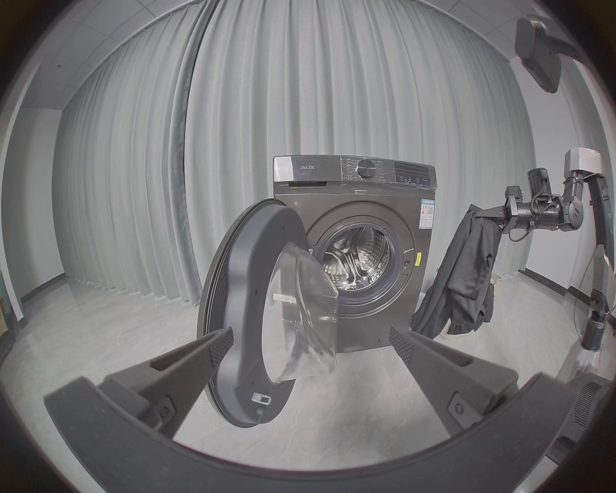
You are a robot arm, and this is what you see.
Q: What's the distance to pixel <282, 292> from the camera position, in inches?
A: 9.7 inches
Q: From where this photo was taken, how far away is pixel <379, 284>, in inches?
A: 25.5 inches
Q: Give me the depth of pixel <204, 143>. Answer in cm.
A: 81.8 centimetres
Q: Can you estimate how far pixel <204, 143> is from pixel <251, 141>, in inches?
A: 12.5 inches
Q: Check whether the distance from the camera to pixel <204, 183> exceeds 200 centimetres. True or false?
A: false
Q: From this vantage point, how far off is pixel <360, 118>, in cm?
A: 82.1 centimetres
